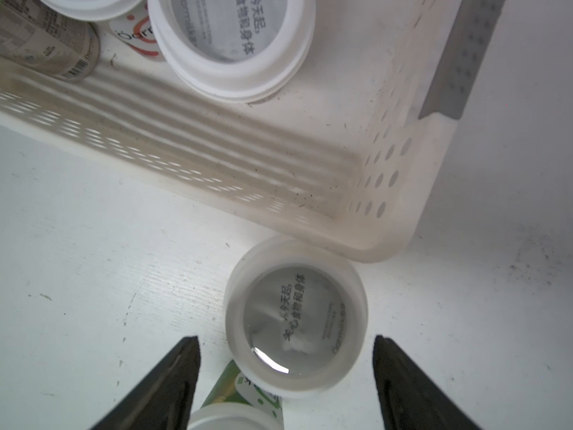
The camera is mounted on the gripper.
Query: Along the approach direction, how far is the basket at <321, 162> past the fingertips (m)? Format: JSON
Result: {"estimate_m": 0.115}
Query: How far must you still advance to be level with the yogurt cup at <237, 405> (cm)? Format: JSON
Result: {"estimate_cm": 0.9}
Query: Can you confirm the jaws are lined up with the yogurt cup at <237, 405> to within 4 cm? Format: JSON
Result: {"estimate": false}
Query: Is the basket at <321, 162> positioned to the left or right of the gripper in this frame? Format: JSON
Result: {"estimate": "right"}
